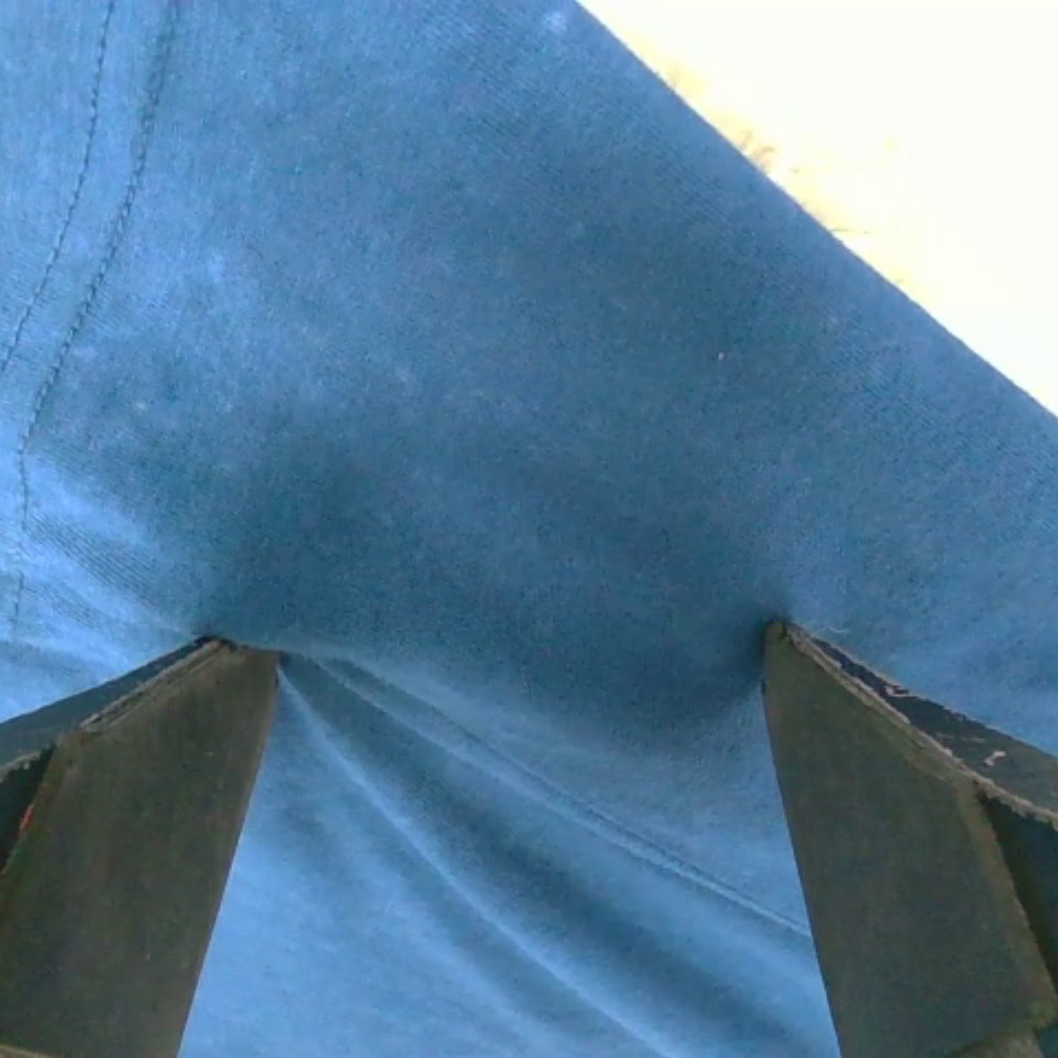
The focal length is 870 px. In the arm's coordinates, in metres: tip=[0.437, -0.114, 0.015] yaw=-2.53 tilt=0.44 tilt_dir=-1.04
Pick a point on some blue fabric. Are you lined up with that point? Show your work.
Blue fabric: at (362, 336)
Spot straight below the gripper: (518, 637)
Error right in the picture ≈ -0.021 m
Error up in the picture ≈ 0.053 m
Picture right, in the arm's axes = (cos(yaw), sin(yaw)) = (cos(-2.53), sin(-2.53)) = (-0.819, -0.574)
Picture up, in the arm's axes = (-sin(yaw), cos(yaw)) = (0.574, -0.819)
Move = error right · picture right + error up · picture up = -0.021 · (-0.819, -0.574) + 0.053 · (0.574, -0.819) = (0.048, -0.031) m
New position = tip + move = (0.437, -0.114) + (0.048, -0.031) = (0.485, -0.145) m
Distance to move = √(0.048² + (-0.031)²) = 0.057 m
Lined up (within 0.02 m)? 0.057 ≥ 0.02, so no
